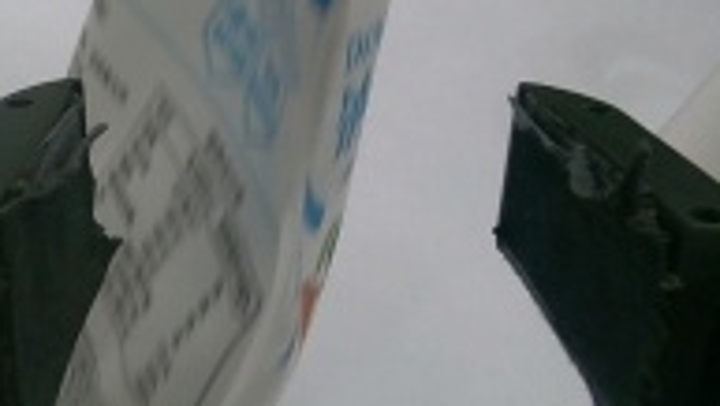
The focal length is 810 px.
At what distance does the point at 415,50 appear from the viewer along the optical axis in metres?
0.36

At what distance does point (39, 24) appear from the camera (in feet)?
0.90

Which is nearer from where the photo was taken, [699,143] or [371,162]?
[371,162]

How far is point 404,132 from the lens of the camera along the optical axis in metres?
0.31

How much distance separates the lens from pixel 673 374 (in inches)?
3.34

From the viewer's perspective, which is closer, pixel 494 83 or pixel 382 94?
pixel 382 94

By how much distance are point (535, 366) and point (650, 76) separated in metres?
0.22

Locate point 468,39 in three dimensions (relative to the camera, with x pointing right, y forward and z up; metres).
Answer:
(0.048, 0.379, 0.076)

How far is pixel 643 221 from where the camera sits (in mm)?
86

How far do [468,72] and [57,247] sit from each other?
0.29 metres

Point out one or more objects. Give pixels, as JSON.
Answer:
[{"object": "carton", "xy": [259, 109]}]

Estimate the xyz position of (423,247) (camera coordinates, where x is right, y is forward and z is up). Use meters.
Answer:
(0.020, 0.275, -0.015)

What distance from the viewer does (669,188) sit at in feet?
0.28

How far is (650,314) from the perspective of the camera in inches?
3.31

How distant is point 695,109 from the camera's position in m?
0.35

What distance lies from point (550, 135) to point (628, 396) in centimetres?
3.1

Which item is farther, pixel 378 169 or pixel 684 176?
pixel 378 169

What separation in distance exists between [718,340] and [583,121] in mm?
29
